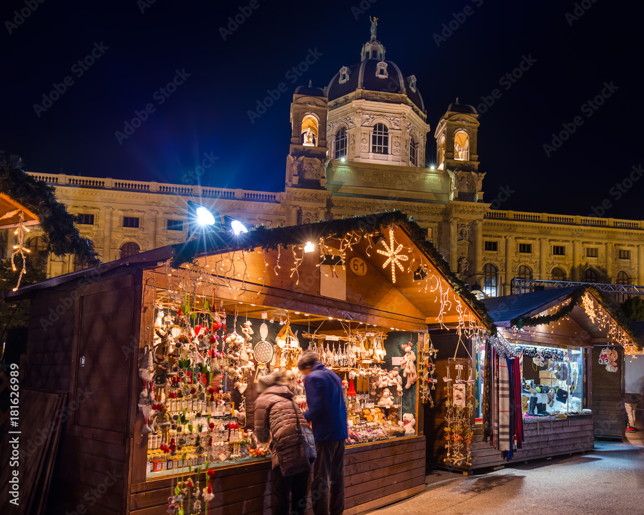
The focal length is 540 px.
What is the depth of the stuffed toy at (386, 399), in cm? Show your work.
Endpoints: (385, 387), (386, 408)
Real size ≈ 32.1 cm
Size in the image = √((386 - 385)² + (408 - 387)²) = 21 px
Distance from the camera = focal length × real size / size in the image = 540 × 32.1 / 21 = 825.4 cm
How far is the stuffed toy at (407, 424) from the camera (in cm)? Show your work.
Endpoints: (406, 412), (406, 435)
Real size ≈ 34.9 cm
Size in the image = 435 - 412 = 23 px
Distance from the camera = focal length × real size / size in the image = 540 × 34.9 / 23 = 819.4 cm
